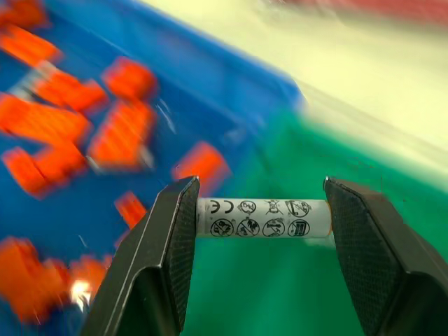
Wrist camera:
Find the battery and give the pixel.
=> 262,219
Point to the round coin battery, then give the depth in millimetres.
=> There isn't a round coin battery in this view.
